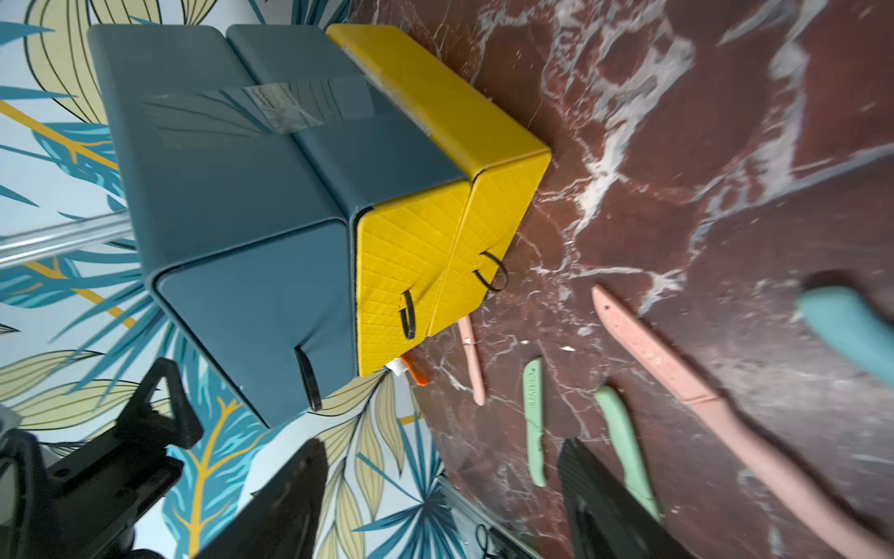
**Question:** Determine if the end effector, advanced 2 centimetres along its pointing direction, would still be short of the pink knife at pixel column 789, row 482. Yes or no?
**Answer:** yes

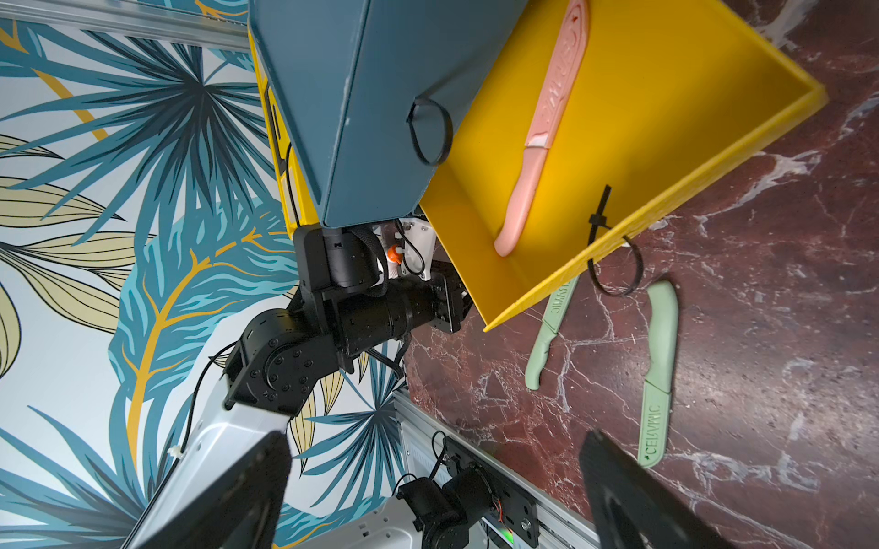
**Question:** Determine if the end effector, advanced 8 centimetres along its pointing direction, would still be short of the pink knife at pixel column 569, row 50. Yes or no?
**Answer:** yes

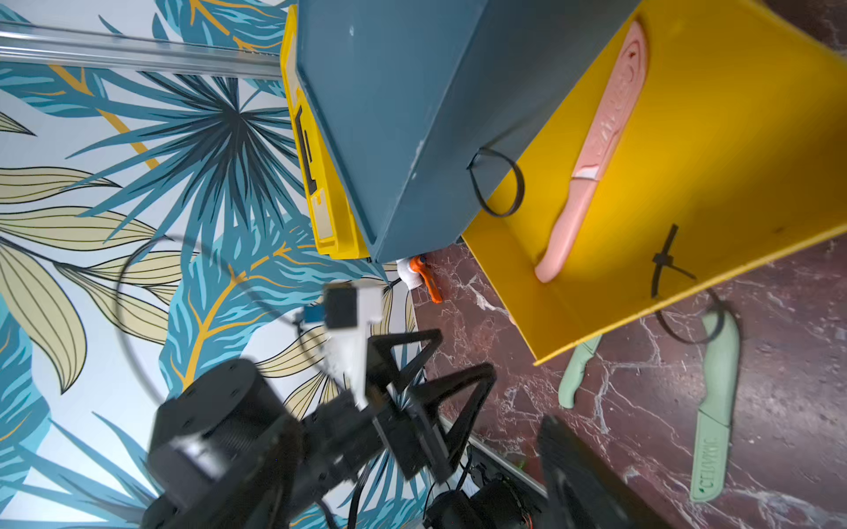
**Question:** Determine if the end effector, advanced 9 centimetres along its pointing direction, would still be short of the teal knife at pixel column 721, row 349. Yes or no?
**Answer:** yes

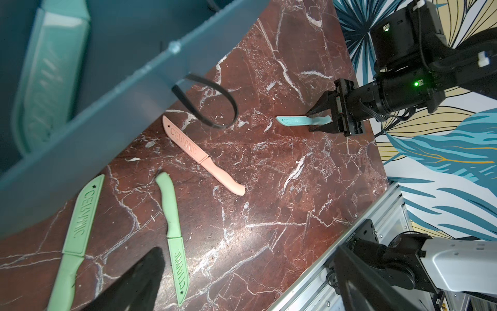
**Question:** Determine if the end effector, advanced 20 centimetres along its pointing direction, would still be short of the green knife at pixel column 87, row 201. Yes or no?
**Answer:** no

